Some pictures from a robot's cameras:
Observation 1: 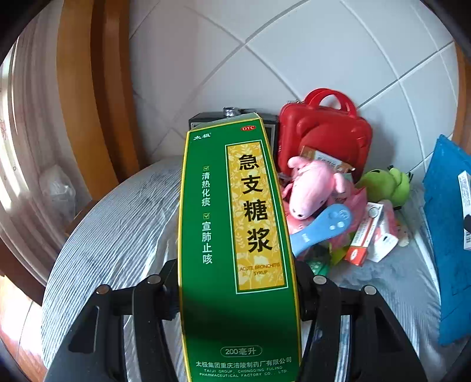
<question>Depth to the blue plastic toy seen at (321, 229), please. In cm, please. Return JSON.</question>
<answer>{"value_cm": 26.2}</answer>
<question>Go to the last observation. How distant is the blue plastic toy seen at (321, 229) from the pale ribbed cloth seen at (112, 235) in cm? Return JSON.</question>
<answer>{"value_cm": 46.4}</answer>
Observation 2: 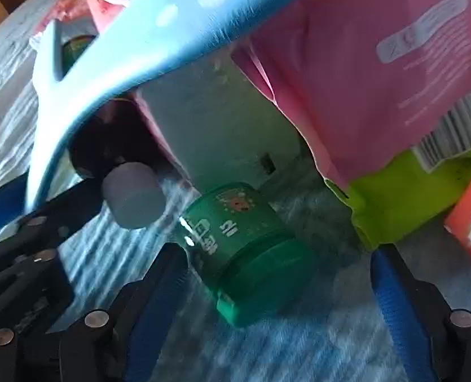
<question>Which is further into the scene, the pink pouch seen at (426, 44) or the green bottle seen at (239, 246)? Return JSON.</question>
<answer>{"value": "green bottle"}</answer>
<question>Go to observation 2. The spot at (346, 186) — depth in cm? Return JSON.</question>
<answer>{"value_cm": 11.4}</answer>
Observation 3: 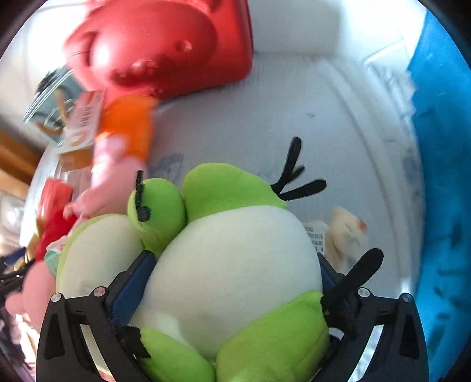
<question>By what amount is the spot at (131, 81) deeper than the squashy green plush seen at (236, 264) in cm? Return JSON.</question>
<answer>{"value_cm": 13.8}</answer>
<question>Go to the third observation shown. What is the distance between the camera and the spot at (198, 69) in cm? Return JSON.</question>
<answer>{"value_cm": 22.8}</answer>
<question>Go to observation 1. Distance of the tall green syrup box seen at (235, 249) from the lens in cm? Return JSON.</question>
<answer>{"value_cm": 8.0}</answer>
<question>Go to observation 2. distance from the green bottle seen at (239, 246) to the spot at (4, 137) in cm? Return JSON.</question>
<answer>{"value_cm": 27.3}</answer>
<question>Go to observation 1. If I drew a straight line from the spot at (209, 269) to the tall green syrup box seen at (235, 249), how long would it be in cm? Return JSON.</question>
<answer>{"value_cm": 1.5}</answer>
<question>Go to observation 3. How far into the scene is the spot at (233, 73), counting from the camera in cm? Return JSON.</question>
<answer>{"value_cm": 25.4}</answer>
